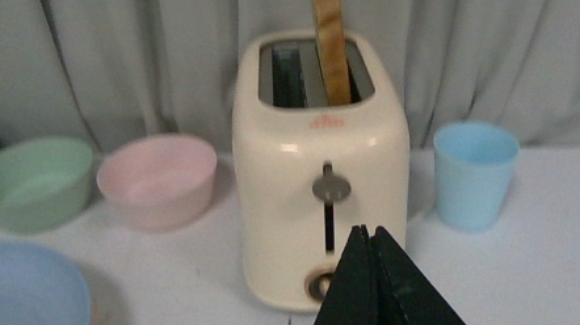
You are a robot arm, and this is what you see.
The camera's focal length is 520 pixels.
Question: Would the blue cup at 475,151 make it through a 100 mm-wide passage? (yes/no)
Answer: Yes

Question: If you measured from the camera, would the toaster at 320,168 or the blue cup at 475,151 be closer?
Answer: The toaster

